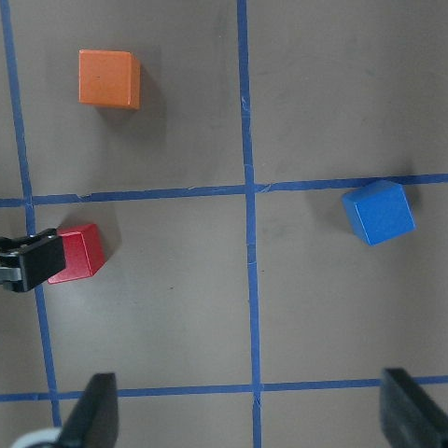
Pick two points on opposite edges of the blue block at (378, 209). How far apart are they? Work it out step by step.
Real size ≈ 6.0 cm
Opposite edges: (369, 185), (389, 239)
Size in pixels = √((389 - 369)² + (239 - 185)²) = 58 px
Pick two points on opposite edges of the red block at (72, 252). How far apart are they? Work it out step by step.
Real size ≈ 5.1 cm
Opposite edges: (68, 228), (77, 278)
Size in pixels = √((77 - 68)² + (278 - 228)²) = 51 px
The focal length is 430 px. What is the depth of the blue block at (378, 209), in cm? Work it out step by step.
Depth = focal length × real size / size in pixels = 430 × 6.0 / 58 = 44.5 cm
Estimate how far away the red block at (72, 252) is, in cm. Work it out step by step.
Depth = focal length × real size / size in pixels = 430 × 5.1 / 51 = 43.0 cm
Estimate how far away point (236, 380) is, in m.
0.52
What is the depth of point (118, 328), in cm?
50.5
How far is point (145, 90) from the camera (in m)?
0.46
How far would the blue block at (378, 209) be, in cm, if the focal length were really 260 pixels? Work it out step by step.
Depth = focal length × real size / size in pixels = 260 × 6.0 / 58 = 26.9 cm
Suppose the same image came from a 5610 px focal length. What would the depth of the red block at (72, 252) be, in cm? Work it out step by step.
Depth = focal length × real size / size in pixels = 5610 × 5.1 / 51 = 561.0 cm
